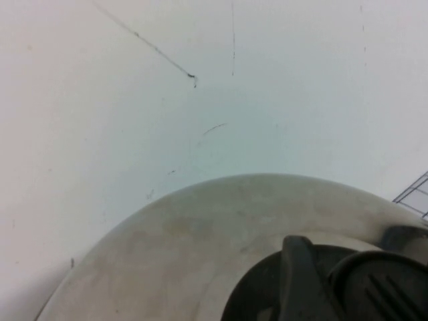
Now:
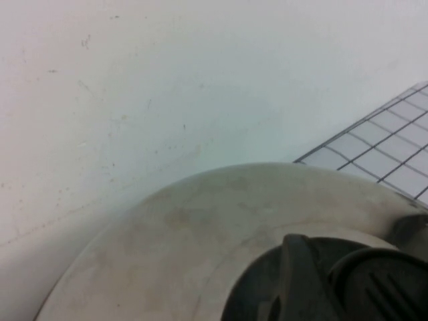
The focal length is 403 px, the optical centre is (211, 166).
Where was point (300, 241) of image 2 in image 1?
on the gripper
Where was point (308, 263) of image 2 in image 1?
on the gripper
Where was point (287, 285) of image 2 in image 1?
on the gripper
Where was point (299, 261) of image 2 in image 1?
on the gripper
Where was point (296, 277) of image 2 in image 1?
on the gripper
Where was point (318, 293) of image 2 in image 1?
on the gripper
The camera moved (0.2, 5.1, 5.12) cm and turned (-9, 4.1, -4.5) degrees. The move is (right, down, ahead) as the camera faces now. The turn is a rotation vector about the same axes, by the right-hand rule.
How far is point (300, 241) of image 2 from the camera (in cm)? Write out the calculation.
In image 1: it moves with the camera, so can't triangulate
Depth ≈ 10.7 cm
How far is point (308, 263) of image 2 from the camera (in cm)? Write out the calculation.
In image 1: it moves with the camera, so can't triangulate
Depth ≈ 9.3 cm
